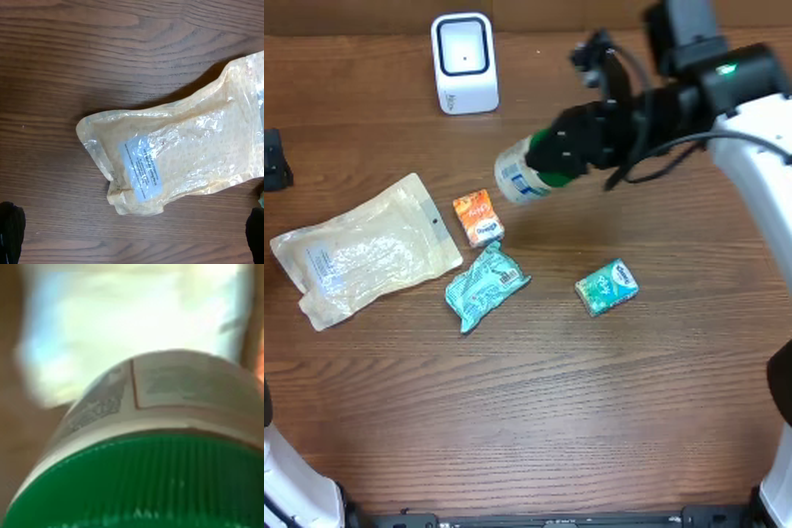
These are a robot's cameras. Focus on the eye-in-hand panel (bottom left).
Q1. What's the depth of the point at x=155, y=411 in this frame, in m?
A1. about 0.090 meters

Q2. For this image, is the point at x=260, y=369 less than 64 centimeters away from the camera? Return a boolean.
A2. true

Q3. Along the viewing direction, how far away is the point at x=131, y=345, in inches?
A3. about 15.0 inches

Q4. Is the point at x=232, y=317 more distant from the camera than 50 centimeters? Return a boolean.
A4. false

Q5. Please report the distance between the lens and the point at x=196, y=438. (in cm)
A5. about 8.1 centimeters

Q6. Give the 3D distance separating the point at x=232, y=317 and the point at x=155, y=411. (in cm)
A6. about 25.8 centimeters

